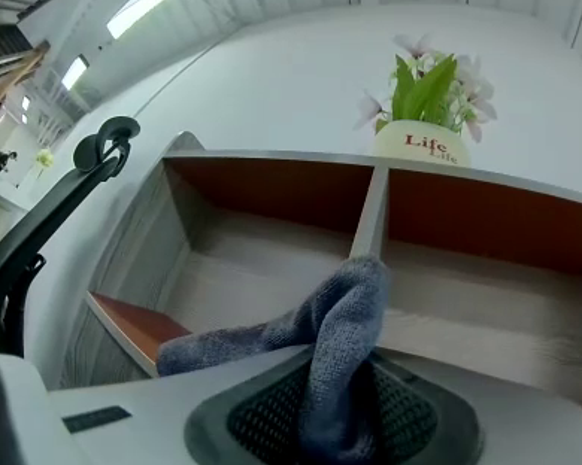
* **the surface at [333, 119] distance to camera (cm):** 42.3
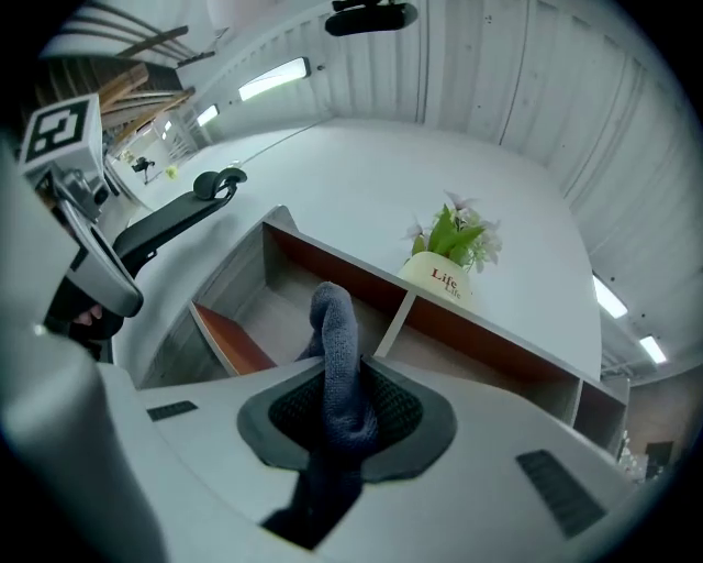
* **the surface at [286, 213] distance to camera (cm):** 34.2
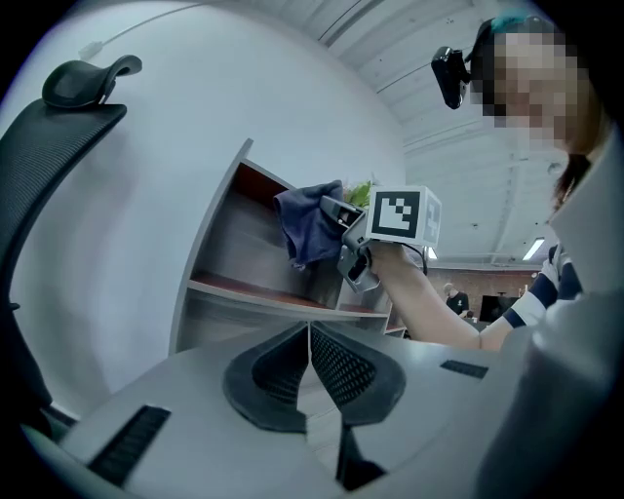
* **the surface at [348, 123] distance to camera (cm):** 59.5
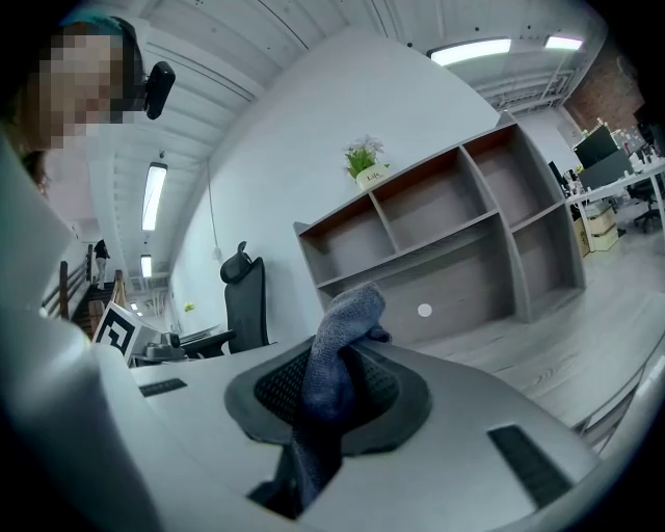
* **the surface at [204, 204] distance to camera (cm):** 139.3
